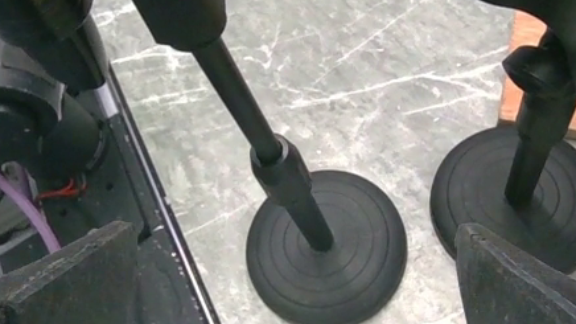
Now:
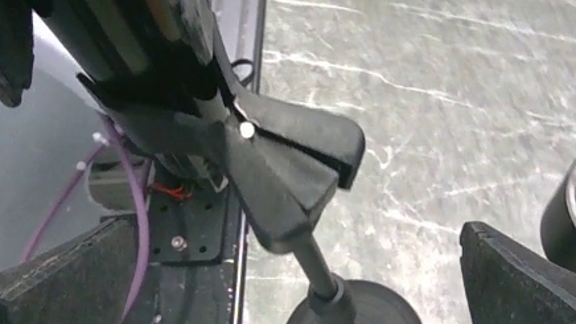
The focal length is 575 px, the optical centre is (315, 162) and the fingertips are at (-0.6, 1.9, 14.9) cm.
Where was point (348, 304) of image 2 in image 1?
[299, 164]
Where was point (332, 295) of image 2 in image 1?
[277, 154]
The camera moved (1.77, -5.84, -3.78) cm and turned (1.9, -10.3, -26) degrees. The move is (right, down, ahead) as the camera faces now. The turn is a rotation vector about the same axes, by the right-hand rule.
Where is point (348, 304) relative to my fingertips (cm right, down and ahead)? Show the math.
In image 1: (299, 164)
Lens distortion: small
Without the rotation = (299, 164) rotated by (-1.9, 10.3, 26) degrees = (396, 199)
Shift in y = 199 - 304 = -105 px
Pixels from centre = 199 - 162 = 37 px
Depth = (focal length · move down - pixels from centre · move ahead) / shift = (575 · (-5.84) - 37 · (-3.78)) / (-105) = (-3358 - (-139.86)) / (-105) = -3218.14 / (-105) = 30.6 cm
Right of the camera = (x - centre x) · depth / focal length = (348 - 315) · 30.6 / 575 = 1.8 cm
Down from the camera = (y - centre y) · depth / focal length = (304 - 162) · 30.6 / 575 = 7.6 cm
Offset = (right, down, depth) - fingertips = (1.8, 7.6, 30.6) - (-0.6, 1.9, 14.9) = (2.4, 5.7, 15.7) cm
Between the fingers? no
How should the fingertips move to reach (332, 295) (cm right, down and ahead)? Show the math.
In image 1: (277, 154)
Lens distortion: small
Without the rotation = (277, 154) rotated by (-1.9, 10.3, 26) degrees = (380, 180)
Shift in y = 180 - 295 = -115 px
Pixels from centre = 180 - 162 = 18 px
Depth = (focal length · move down - pixels from centre · move ahead) / shift = (575 · (-5.84) - 18 · (-3.78)) / (-115) = (-3358 - (-68.04)) / (-115) = -3289.96 / (-115) = 28.6 cm
Right of the camera = (x - centre x) · depth / focal length = (332 - 315) · 28.6 / 575 = 0.8 cm
Down from the camera = (y - centre y) · depth / focal length = (295 - 162) · 28.6 / 575 = 6.6 cm
Offset = (right, down, depth) - fingertips = (0.8, 6.6, 28.6) - (-0.6, 1.9, 14.9) = (1.4, 4.7, 13.7) cm
Between the fingers? no
